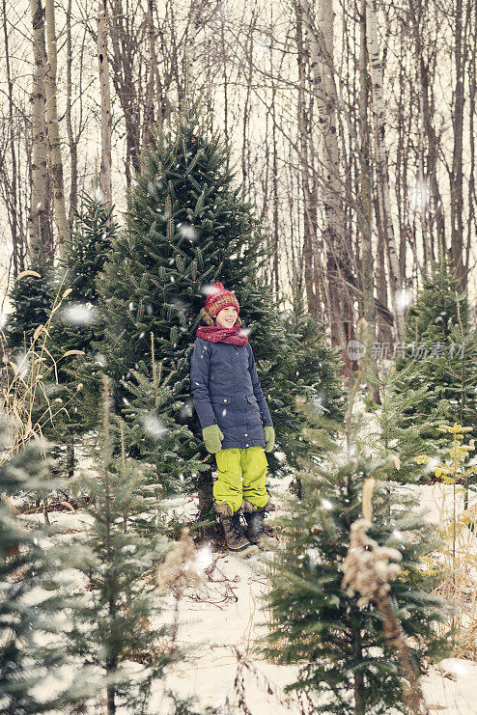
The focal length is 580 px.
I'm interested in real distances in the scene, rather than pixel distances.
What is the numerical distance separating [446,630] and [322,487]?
1.57 meters

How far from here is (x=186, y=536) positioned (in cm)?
222

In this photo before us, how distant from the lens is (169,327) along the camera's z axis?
4638 millimetres

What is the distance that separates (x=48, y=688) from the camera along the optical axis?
2.47m

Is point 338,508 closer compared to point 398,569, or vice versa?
point 398,569

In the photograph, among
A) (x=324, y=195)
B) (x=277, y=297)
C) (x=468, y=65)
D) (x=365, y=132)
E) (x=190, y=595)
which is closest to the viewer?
(x=190, y=595)

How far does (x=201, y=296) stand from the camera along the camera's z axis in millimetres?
4688

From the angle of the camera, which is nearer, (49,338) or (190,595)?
(190,595)

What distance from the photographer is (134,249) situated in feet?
15.5

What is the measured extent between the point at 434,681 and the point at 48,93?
33.4 ft

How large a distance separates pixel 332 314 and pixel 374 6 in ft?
19.4

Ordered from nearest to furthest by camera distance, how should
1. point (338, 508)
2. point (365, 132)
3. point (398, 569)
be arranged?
point (398, 569) → point (338, 508) → point (365, 132)

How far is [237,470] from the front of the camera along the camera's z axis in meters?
4.57

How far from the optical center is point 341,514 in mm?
1889

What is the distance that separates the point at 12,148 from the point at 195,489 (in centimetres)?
1748

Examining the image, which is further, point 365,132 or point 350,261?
point 350,261

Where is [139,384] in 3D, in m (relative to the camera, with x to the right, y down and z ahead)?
(-0.76, 0.21, 4.45)

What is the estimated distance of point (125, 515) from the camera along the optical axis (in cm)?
206

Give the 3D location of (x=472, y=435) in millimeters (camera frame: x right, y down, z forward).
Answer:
(2175, 726, 5378)

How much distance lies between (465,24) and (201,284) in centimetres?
1392

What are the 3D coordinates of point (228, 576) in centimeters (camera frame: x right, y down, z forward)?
(-7, 156, 415)

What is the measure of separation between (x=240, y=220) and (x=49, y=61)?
716 cm

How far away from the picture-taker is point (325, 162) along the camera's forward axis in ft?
29.1
